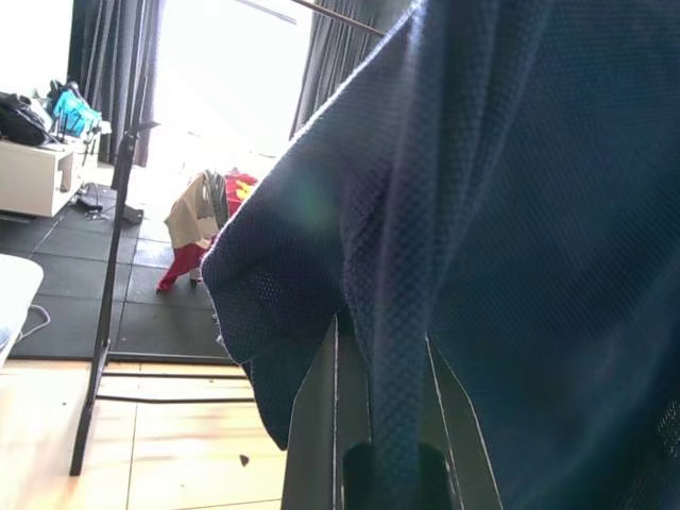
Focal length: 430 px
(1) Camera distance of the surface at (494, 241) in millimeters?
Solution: I'd estimate 89 mm.
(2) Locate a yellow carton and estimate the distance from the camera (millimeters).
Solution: The camera can't see the yellow carton from here.
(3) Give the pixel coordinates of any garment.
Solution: (510, 214)
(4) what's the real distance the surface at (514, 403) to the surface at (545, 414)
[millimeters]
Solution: 9 mm
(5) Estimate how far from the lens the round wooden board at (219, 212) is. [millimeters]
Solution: I can't answer that: there isn't a round wooden board in the photo.
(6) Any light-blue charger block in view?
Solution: No
